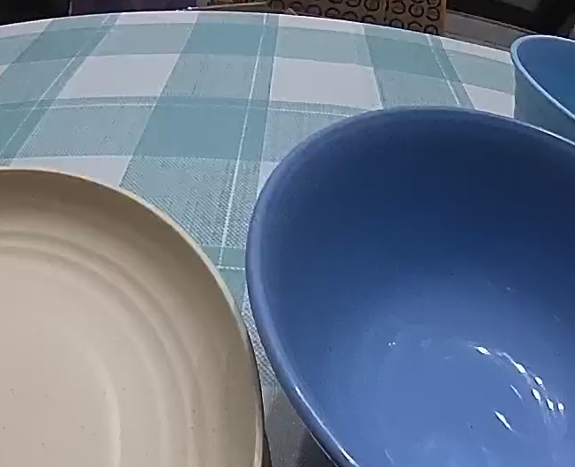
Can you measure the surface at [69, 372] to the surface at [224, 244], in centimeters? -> approximately 11.3 cm
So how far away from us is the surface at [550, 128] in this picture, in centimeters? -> approximately 21.9 cm
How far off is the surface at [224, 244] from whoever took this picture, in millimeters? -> approximately 255 mm
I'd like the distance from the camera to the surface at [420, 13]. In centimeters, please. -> approximately 110.6 cm
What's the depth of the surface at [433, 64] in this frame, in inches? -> approximately 17.4 in
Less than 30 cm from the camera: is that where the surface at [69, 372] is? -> yes
